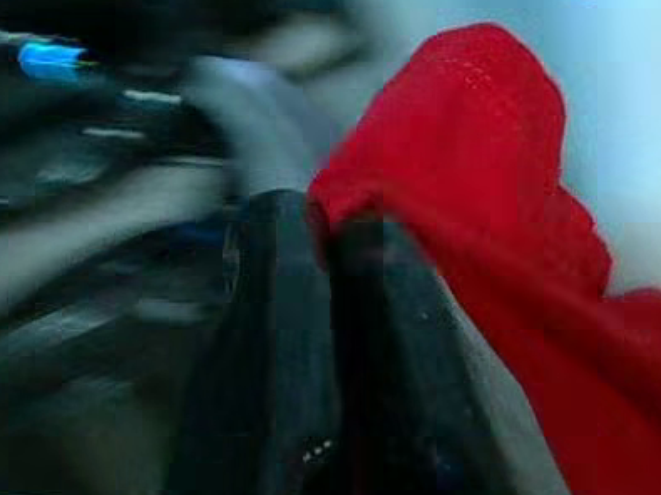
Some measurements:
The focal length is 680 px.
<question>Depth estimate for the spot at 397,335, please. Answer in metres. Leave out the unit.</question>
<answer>0.067</answer>
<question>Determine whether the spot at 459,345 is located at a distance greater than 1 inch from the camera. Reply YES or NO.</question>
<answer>YES.</answer>
